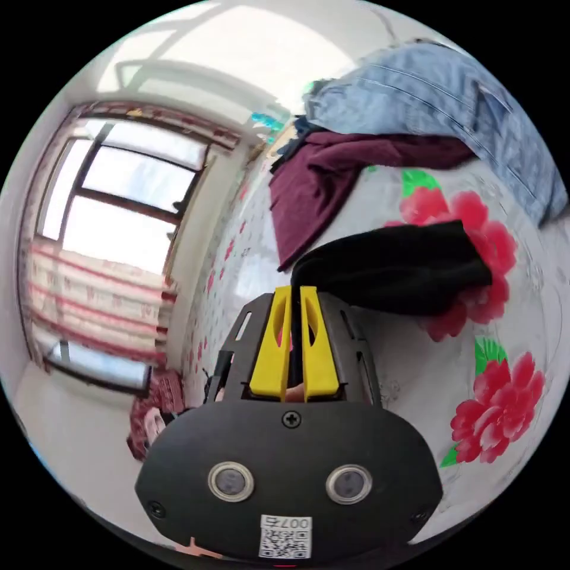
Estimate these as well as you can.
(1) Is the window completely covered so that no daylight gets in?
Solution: No, daylight is coming in through the uncovered panes.
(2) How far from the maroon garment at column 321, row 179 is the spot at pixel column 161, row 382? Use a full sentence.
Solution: A string stretched from the spot at pixel column 161, row 382 to the maroon garment at column 321, row 179 would measure 2.24 meters.
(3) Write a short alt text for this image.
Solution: A robotic gripper with yellow fingers holds black cloth over a floral-printed surface with clothes on it.
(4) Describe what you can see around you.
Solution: My gripper with yellow fingers is holding a piece of black fabric over a pale surface printed with big red flowers and green leaves. Beyond it lie a maroon cloth item and some light blue denim. To the left is a bright window with a patterned curtain across its lower part.
